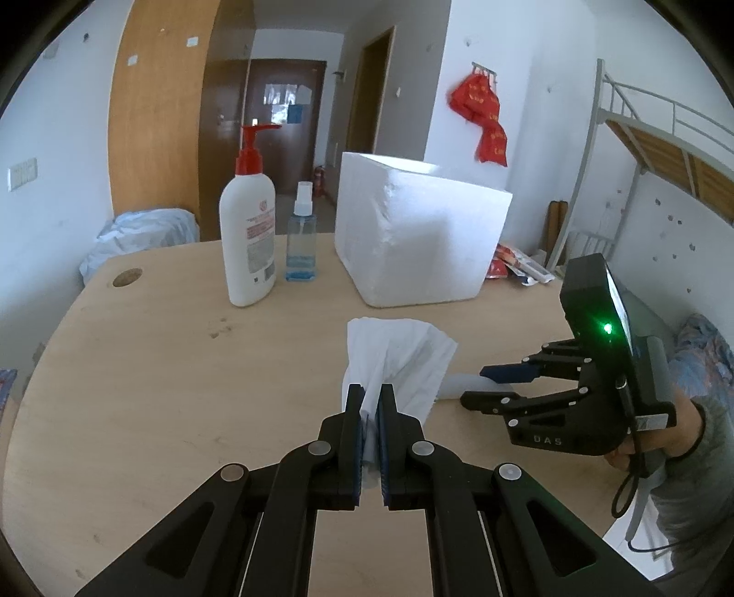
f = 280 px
distance the spot at (517, 341) to the small blue spray bottle @ (301, 239):
11.7 inches.
front-most of the strip @ (463, 383), the white paper tissue @ (399, 358):
The white paper tissue.
which farther the white lotion pump bottle @ (247, 229) vs the small blue spray bottle @ (301, 239):
The small blue spray bottle.
the white paper tissue @ (399, 358) to the white lotion pump bottle @ (247, 229) dist:
8.2 inches.
the wooden table @ (183, 390) depth value:
7.9 inches.
